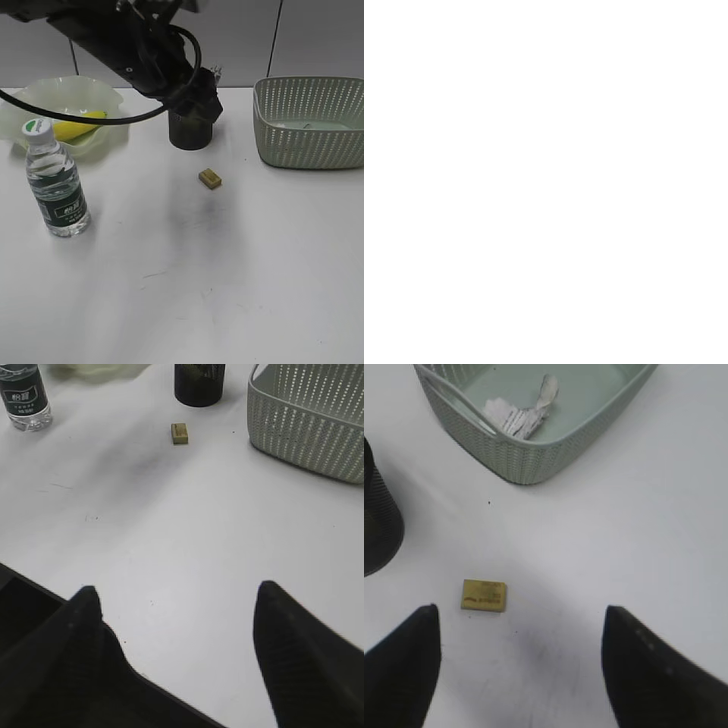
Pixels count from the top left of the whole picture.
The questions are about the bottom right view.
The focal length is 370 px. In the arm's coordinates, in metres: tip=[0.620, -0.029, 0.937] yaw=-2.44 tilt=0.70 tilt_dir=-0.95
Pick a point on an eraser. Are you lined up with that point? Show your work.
Eraser: pixel (484, 595)
Going straight down, the gripper lands at: (502, 651)
Error right in the image ~ -0.015 m
Error up in the image ~ 0.040 m
Image right, in the arm's axes = (cos(yaw), sin(yaw)) = (cos(-2.44), sin(-2.44)) = (-0.764, -0.645)
Image up, in the arm's axes = (-sin(yaw), cos(yaw)) = (0.645, -0.764)
Move = error right * image right + error up * image up = -0.015 * (-0.764, -0.645) + 0.040 * (0.645, -0.764) = (0.037, -0.021) m
New position = tip + move = (0.620, -0.029) + (0.037, -0.021) = (0.657, -0.050) m
Length of the move = sqrt(0.037**2 + (-0.021)**2) = 0.043 m
Lined up (within 0.02 m)? 0.043 >= 0.02, so no
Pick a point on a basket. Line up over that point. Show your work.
Basket: pixel (528, 455)
Going straight down, the gripper lands at: (502, 651)
Error right in the image ~ 0.013 m
Error up in the image ~ 0.127 m
Image right, in the arm's axes = (cos(yaw), sin(yaw)) = (cos(-2.44), sin(-2.44)) = (-0.764, -0.645)
Image up, in the arm's axes = (-sin(yaw), cos(yaw)) = (0.645, -0.764)
Move = error right * image right + error up * image up = 0.013 * (-0.764, -0.645) + 0.127 * (0.645, -0.764) = (0.072, -0.105) m
New position = tip + move = (0.620, -0.029) + (0.072, -0.105) = (0.692, -0.134) m
Length of the move = sqrt(0.072**2 + (-0.105)**2) = 0.127 m
Already lined up (within 0.02 m)? 0.127 >= 0.02, so no
